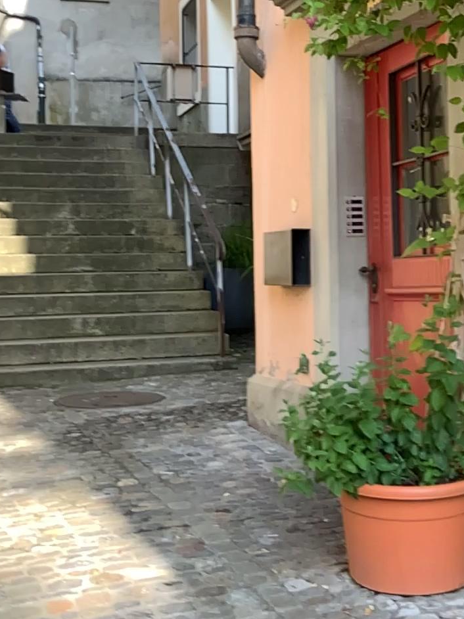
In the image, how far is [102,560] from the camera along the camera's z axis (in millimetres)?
3740

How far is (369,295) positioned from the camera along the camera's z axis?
16.0ft

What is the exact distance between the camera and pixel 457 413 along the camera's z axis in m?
3.46

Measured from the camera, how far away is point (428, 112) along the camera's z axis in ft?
14.4

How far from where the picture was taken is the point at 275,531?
400cm

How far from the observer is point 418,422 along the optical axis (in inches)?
139

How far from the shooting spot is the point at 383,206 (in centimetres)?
475

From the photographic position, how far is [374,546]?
11.2 feet
